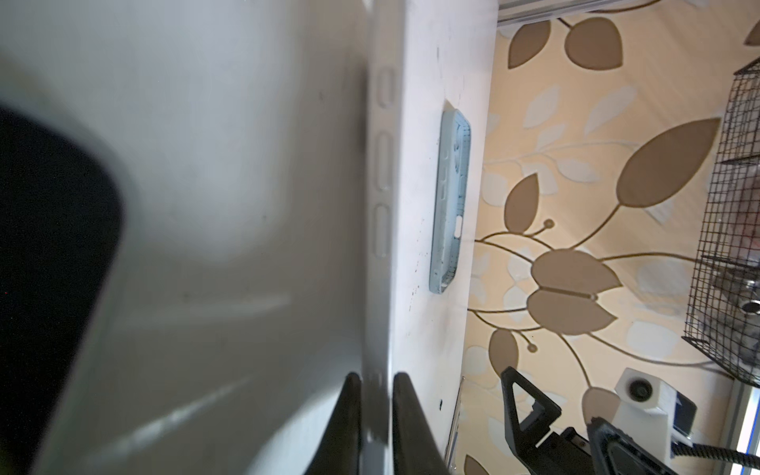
> How far ahead of the fingertips is the empty light-blue phone case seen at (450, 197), measured along the gripper's pointing direction? Roughly is fine.
17 centimetres
> hmm, the empty light-blue phone case... left of my hand or right?
right
> Compute the up-down displacement of the empty light-blue phone case from the gripper's pointing axis in the gripper's own frame. Roughly is fine.
1 centimetre up
